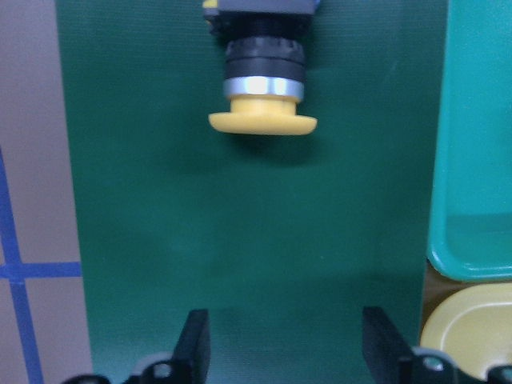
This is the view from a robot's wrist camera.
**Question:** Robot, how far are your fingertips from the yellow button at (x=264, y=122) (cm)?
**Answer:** Around 8.8 cm.

